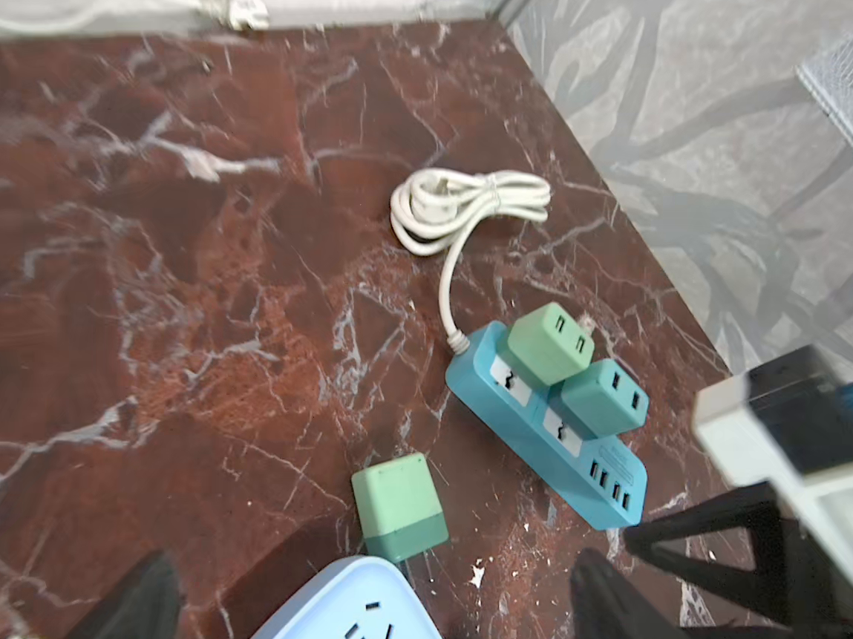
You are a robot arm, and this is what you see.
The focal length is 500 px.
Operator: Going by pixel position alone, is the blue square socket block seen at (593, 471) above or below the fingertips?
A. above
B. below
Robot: A
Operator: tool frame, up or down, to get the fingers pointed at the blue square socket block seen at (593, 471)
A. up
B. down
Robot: B
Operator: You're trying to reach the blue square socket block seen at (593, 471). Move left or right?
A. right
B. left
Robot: A
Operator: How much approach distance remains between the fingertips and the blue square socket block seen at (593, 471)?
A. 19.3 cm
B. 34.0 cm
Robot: A
